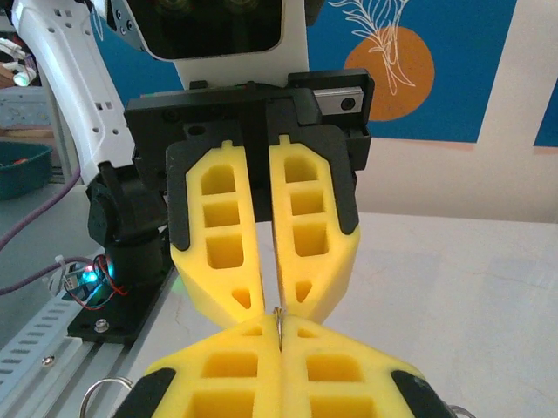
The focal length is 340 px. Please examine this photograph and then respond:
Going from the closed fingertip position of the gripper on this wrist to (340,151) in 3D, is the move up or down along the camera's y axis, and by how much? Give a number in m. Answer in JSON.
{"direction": "up", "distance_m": 0.053}

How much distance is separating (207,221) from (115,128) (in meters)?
0.293

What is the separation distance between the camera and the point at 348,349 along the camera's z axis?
0.235ft

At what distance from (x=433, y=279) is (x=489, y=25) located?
439 mm

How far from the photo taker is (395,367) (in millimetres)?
65

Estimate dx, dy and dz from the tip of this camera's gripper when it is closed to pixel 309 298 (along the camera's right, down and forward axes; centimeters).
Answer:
(0.8, -0.8, 0.3)

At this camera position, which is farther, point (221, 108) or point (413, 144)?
point (413, 144)

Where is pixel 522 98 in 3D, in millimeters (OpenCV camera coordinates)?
(445, -200, 614)

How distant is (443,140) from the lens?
65.2 centimetres

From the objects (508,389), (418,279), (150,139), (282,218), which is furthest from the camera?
(418,279)

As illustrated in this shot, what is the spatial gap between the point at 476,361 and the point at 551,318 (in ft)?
0.463

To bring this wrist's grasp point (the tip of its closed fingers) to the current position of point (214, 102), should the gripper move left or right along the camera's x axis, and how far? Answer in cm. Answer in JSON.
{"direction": "left", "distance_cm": 2.4}

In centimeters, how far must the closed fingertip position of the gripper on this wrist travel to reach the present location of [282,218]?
3.3

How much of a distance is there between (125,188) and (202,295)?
0.274 metres

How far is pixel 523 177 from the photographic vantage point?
0.677 m

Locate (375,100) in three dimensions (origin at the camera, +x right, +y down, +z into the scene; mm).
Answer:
(179, -199, 625)

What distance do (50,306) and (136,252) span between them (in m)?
0.116

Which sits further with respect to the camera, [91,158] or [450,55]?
[450,55]

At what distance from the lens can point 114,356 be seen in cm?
32.6

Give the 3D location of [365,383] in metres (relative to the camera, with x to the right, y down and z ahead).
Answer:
(0.016, 0.031, 0.060)

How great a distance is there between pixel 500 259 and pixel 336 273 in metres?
0.525

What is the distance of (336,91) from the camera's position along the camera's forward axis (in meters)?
0.139

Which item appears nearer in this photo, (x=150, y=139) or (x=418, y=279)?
(x=150, y=139)

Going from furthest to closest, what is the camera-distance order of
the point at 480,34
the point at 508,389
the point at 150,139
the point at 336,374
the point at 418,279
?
1. the point at 480,34
2. the point at 418,279
3. the point at 508,389
4. the point at 150,139
5. the point at 336,374

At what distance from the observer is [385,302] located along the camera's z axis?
414mm

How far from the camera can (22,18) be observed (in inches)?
13.19

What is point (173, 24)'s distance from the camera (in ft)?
0.335
